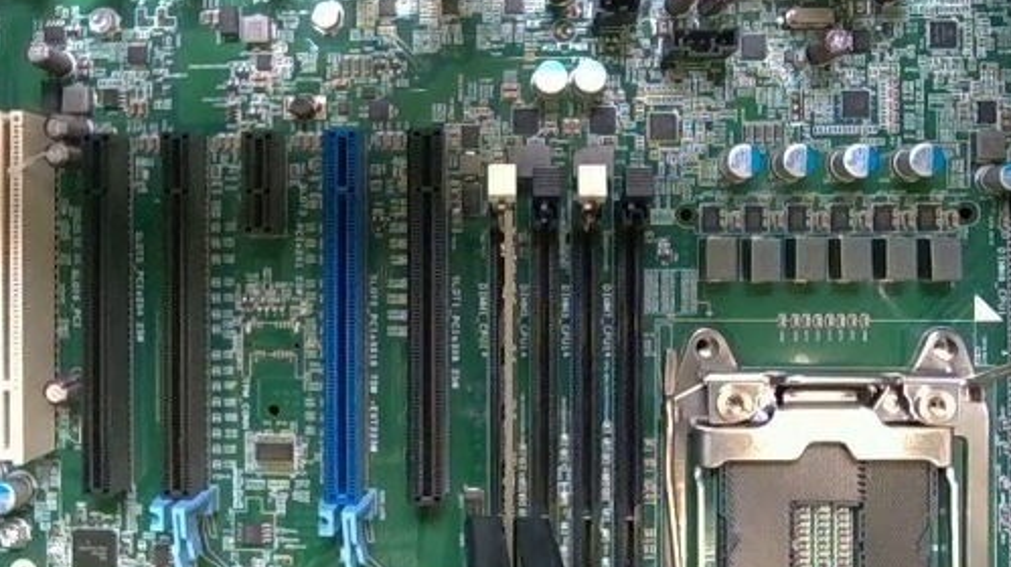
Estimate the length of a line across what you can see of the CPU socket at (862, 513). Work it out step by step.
True size ≈ 7.7 cm
Edges: (667, 512), (990, 515)
Size in pixels = √((990 − 667)² + (515 − 512)²) = 323 px
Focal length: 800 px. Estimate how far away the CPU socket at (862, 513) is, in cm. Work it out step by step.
Depth = focal length × true size / size in pixels = 800 × 7.7 / 323 = 19.1 cm
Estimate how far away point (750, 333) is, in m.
0.20
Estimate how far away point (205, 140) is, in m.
0.20
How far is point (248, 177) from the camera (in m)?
0.20
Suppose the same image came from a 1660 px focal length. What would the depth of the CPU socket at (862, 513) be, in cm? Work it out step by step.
Depth = focal length × true size / size in pixels = 1660 × 7.7 / 323 = 39.6 cm
